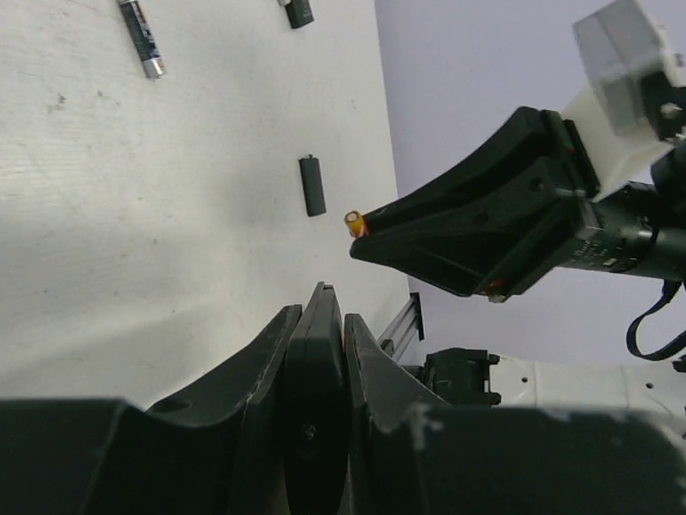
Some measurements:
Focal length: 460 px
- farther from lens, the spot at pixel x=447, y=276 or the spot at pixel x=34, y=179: the spot at pixel x=447, y=276
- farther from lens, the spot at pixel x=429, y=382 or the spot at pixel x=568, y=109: the spot at pixel x=429, y=382
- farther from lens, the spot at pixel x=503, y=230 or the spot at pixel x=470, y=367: the spot at pixel x=470, y=367
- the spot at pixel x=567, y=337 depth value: 0.77 m
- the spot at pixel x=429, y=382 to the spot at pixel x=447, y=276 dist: 0.29 m
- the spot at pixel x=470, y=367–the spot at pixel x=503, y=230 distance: 0.31 m
